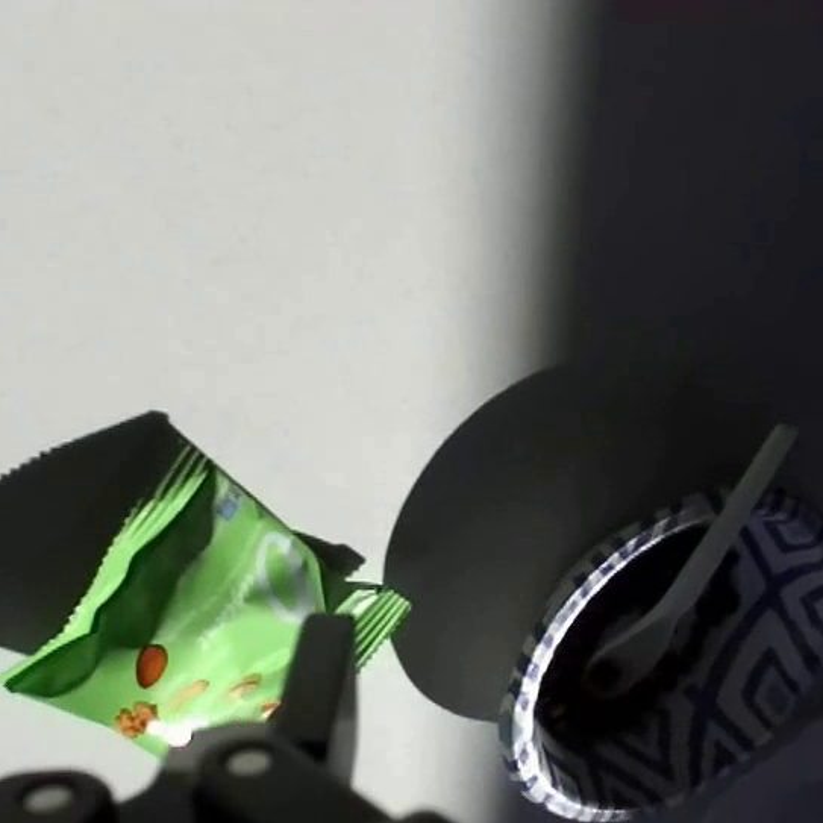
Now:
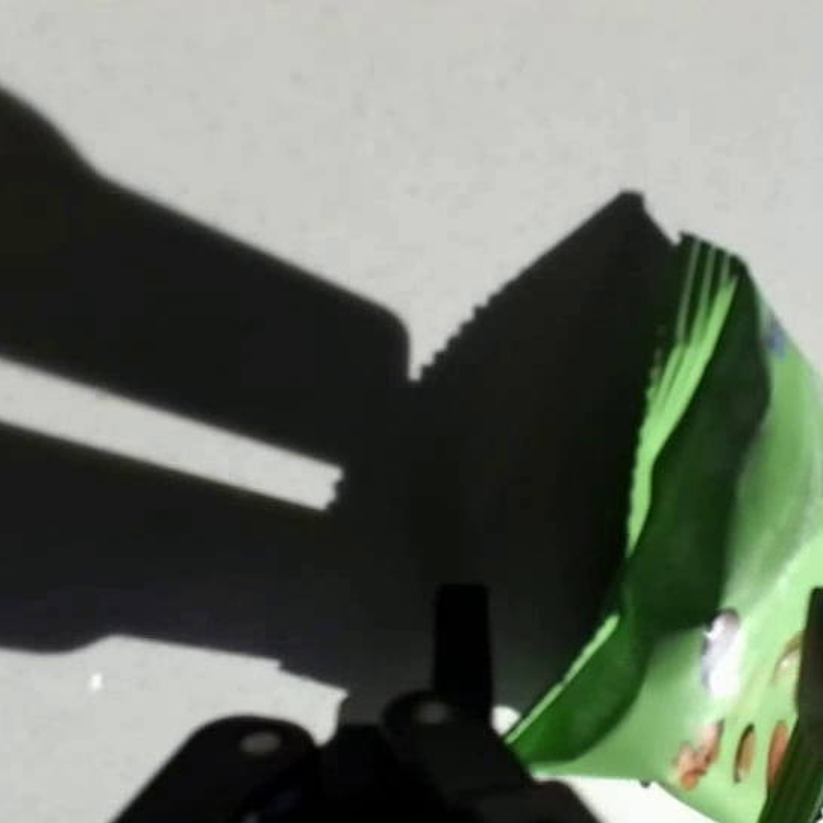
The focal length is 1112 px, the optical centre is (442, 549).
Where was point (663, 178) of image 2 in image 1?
[185, 407]
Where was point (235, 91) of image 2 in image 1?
out of view
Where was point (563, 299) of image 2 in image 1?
[105, 457]
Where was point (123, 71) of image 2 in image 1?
out of view
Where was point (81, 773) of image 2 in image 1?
out of view
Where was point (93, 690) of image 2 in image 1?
out of view
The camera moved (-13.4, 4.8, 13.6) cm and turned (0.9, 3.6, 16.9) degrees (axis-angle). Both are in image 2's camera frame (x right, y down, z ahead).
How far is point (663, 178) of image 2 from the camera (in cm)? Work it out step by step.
Match in image 1: (185, 407)
Lens distortion: small
With the camera's turn undone = (185, 407) rotated by (-0.9, -3.6, -16.9) degrees = (83, 515)
Shift in x = 83 − 663 = -580 px
Pixels from centre = 83 − 442 = -359 px
Depth = (focal length × move right − pixels from centre × move ahead) ÷ shift = (1112 × (-13.4) − (-359) × 13.6) ÷ (-580) = (-14900.8 − (-4882.4)) ÷ (-580) = -10018.4 ÷ (-580) = 17.3 cm
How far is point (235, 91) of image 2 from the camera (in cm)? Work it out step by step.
Match in image 1: out of view, so can't triangulate
Estimated depth ≈ 12.7 cm
